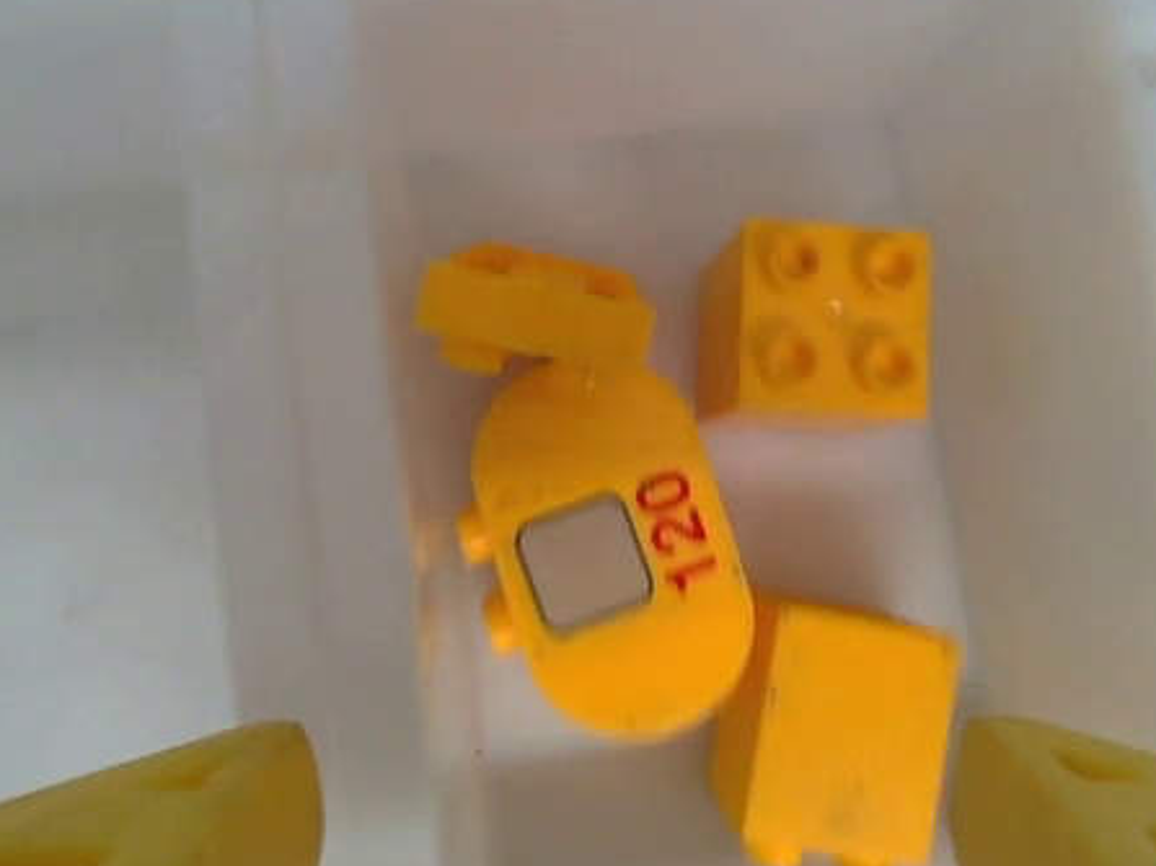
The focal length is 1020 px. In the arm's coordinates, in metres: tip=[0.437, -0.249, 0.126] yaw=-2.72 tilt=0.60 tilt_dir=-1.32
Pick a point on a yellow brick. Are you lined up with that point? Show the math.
Yellow brick: at (611, 557)
Spot straight below the gripper: (581, 677)
Offset right in the image: about 0.005 m
Offset up in the image: about 0.019 m
Image right, in the arm's axes = (cos(yaw), sin(yaw)) = (cos(-2.72), sin(-2.72)) = (-0.912, -0.409)
Image up, in the arm's axes = (-sin(yaw), cos(yaw)) = (0.409, -0.912)
Move = offset right * image right + offset up * image up = 0.005 * (-0.912, -0.409) + 0.019 * (0.409, -0.912) = (0.003, -0.019) m
Target = tip + move = (0.437, -0.249) + (0.003, -0.019) = (0.440, -0.268) m
Length of the move = sqrt(0.003^2 + (-0.019)^2) = 0.019 m
Lined up (within 0.02 m)? 0.019 < 0.02, so yes
